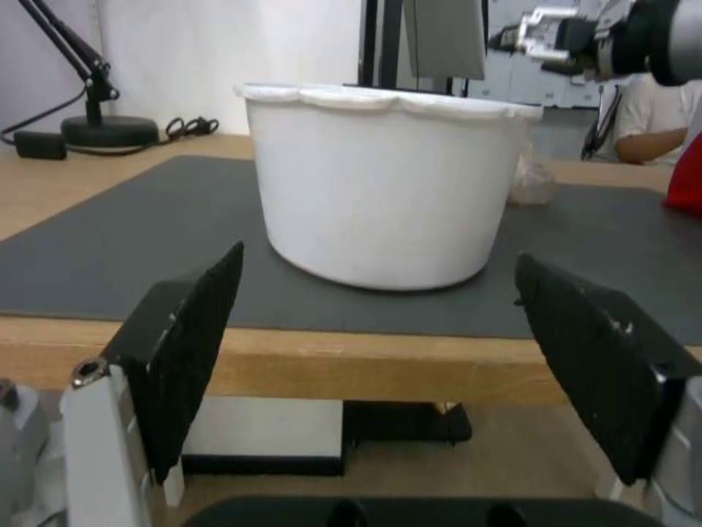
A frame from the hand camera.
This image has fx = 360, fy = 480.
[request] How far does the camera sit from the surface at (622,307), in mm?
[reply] 89 millimetres.
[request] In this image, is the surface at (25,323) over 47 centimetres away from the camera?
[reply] No.
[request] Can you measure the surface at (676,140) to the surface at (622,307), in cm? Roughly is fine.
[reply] 214 centimetres.
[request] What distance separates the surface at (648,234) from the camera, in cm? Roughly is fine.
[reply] 40 centimetres.
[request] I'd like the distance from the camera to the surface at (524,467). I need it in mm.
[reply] 1207 millimetres.
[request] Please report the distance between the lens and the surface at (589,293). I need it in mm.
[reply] 94 millimetres.
